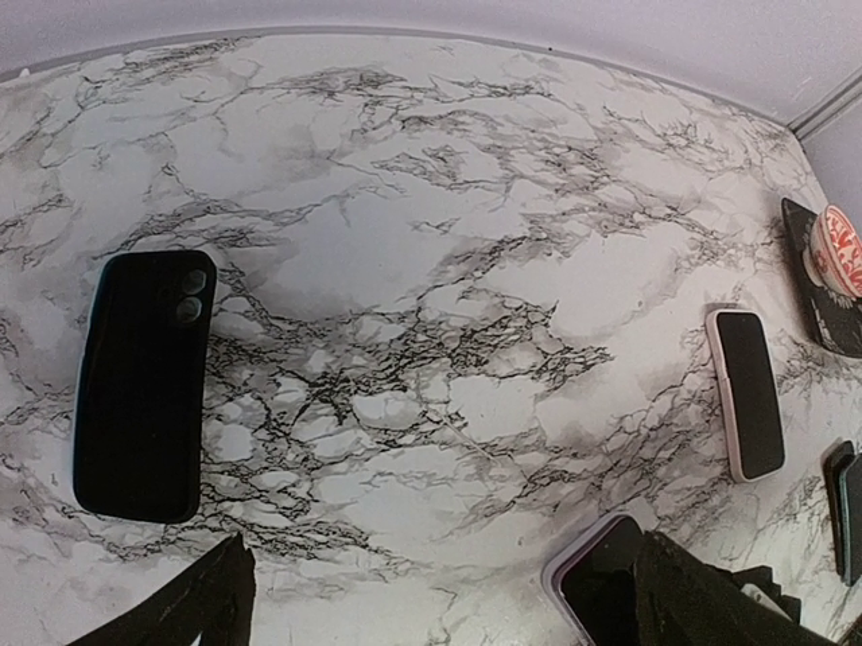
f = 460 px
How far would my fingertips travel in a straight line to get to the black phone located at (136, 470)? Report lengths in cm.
That's about 18.9 cm.
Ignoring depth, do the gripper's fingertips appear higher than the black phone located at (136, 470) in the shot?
No.
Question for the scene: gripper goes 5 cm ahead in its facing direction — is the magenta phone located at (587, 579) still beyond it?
Yes.
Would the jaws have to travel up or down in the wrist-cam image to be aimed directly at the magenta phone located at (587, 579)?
Down, in the camera frame.
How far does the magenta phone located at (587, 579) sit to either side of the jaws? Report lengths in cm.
It comes to 9.2 cm to the right.
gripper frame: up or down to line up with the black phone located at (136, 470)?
Go down.
